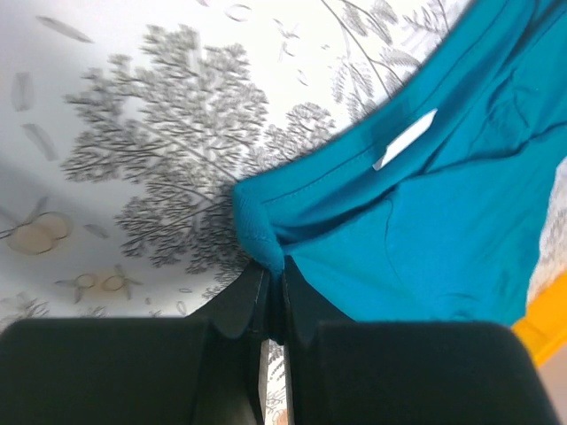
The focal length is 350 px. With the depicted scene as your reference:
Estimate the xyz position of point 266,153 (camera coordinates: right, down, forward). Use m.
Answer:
(-0.004, -0.022, 0.121)

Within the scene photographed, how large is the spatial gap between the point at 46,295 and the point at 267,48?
0.10 metres

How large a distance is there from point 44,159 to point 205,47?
0.165 ft

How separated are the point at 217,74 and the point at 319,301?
6.8 centimetres

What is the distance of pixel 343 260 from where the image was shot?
0.17 m

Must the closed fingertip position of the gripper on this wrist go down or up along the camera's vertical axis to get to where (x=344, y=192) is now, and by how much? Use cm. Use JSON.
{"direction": "up", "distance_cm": 2.8}

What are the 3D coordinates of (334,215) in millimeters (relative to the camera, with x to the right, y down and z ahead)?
(26, 0, 154)

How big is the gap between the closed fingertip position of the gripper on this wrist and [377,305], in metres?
0.10

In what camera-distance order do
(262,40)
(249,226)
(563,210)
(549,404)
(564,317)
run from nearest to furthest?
(549,404), (262,40), (249,226), (563,210), (564,317)

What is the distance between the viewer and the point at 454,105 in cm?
15.8

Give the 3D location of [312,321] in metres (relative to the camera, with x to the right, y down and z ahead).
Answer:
(0.008, 0.023, 0.074)

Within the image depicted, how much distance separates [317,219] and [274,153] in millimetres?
39

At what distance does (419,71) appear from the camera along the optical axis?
0.14 metres

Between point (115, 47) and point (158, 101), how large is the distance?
1.6 cm

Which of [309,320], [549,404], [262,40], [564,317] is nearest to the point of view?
[549,404]

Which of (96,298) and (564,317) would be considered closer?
(96,298)

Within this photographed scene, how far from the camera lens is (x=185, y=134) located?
0.336ft

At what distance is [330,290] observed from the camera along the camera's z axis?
0.18 metres

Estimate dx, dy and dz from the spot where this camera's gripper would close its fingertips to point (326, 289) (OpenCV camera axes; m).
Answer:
(0.027, 0.019, 0.027)

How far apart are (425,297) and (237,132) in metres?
0.21

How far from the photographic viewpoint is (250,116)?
0.11 meters

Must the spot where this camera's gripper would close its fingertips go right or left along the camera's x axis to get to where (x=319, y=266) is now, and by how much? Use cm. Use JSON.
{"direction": "right", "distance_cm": 2.2}

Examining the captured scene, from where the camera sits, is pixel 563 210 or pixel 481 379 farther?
pixel 563 210

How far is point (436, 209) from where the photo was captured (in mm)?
199

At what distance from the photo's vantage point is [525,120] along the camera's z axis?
0.21 meters

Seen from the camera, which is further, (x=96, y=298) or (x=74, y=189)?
(x=96, y=298)

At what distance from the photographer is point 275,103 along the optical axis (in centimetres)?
11.2
